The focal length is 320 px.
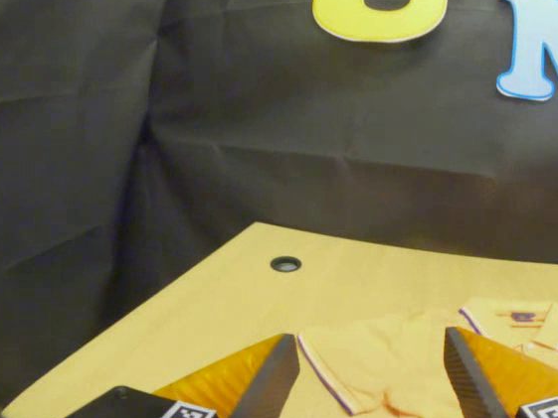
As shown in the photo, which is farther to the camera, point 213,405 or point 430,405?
point 430,405

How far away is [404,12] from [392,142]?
341 mm

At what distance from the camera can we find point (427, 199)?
0.61 meters

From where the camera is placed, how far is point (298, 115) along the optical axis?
2.293ft

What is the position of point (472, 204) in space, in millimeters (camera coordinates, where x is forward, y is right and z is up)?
(567, 396, 8)

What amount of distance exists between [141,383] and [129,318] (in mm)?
136

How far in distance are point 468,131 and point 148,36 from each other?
3.351ft

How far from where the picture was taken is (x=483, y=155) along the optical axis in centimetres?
52.8

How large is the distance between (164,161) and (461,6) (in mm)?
913

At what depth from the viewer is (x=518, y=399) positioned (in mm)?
61

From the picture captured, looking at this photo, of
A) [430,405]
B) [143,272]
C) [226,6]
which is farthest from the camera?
[143,272]

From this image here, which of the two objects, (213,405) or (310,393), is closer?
(213,405)

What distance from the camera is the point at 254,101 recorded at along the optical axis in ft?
2.44

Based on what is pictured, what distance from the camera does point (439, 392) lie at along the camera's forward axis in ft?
0.85

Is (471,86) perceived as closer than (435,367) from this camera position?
No

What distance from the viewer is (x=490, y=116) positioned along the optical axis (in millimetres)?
499

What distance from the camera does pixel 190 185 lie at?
0.90 metres

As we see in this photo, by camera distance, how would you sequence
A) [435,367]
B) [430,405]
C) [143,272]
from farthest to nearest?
[143,272], [435,367], [430,405]

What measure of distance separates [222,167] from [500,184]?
2.217ft

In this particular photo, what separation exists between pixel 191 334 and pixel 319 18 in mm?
748

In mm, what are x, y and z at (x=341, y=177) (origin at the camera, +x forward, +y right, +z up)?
(686, 137, 79)

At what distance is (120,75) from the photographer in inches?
32.61

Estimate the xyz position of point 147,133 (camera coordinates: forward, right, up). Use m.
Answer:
(0.936, -0.434, 0.257)
